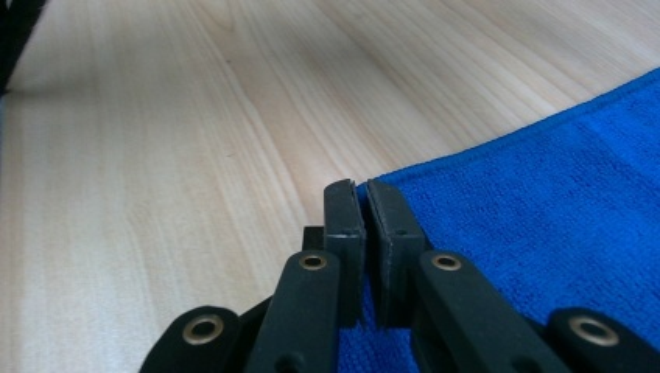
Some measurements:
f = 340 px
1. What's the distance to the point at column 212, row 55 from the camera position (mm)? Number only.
191
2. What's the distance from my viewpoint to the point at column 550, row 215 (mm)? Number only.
108
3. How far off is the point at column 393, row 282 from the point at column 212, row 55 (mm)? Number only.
170
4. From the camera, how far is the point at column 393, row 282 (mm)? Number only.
77
